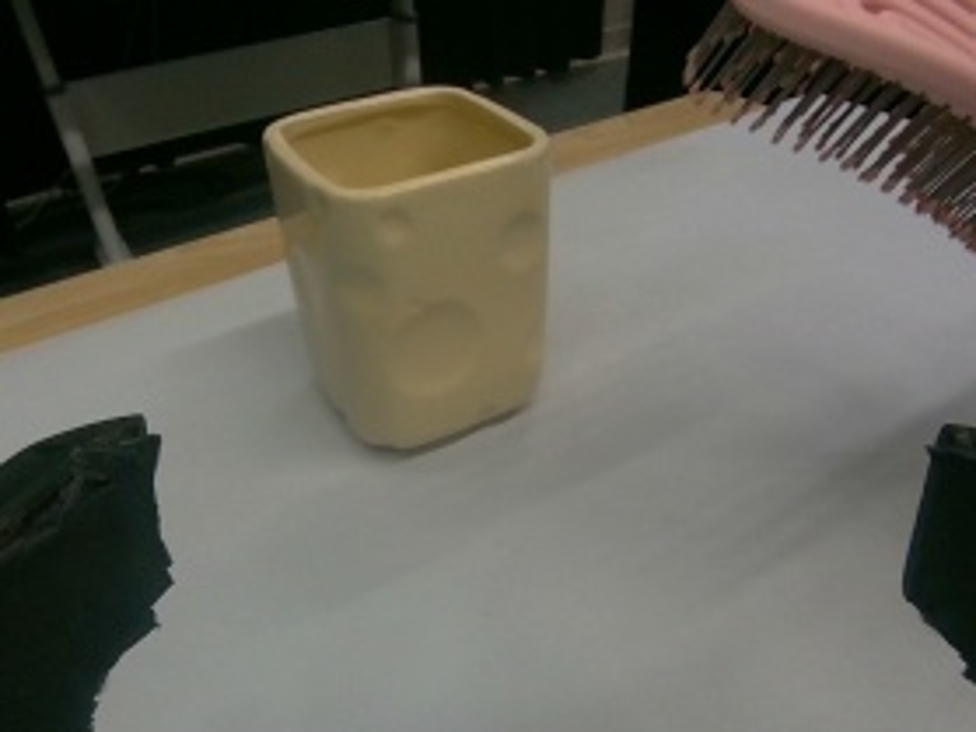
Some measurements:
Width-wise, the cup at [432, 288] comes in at 9 cm.
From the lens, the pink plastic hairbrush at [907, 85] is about 13 cm away.
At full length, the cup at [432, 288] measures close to 13 cm.
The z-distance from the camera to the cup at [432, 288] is 25 cm.
